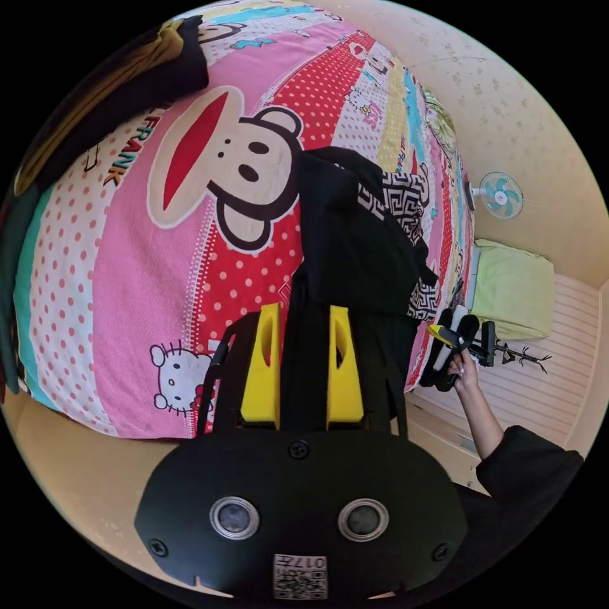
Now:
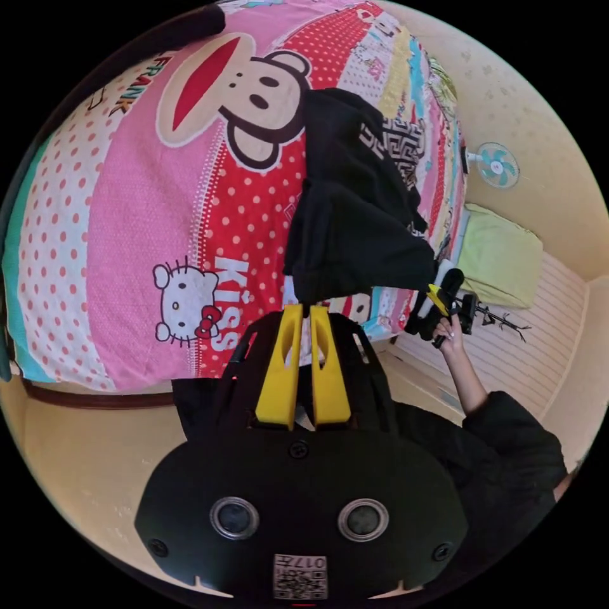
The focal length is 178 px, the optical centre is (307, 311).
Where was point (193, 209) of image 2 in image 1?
[186, 295]
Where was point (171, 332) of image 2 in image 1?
[168, 402]
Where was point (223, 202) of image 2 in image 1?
[215, 287]
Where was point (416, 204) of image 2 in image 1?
[424, 257]
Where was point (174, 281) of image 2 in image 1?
[169, 361]
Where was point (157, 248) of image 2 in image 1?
[153, 330]
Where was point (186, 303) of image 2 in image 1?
[181, 381]
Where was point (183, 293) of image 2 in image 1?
[177, 372]
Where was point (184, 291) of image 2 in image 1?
[179, 371]
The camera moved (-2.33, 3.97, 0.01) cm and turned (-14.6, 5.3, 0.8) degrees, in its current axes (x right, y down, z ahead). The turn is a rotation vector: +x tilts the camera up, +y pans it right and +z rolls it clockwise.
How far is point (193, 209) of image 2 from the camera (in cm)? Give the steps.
Same point in image 1: (186, 295)
Lens distortion: too large to triangulate
Estimated depth ≈ 11.6 cm
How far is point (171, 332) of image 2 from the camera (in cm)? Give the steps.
Same point in image 1: (168, 402)
Lens distortion: too large to triangulate
Estimated depth ≈ 13.8 cm
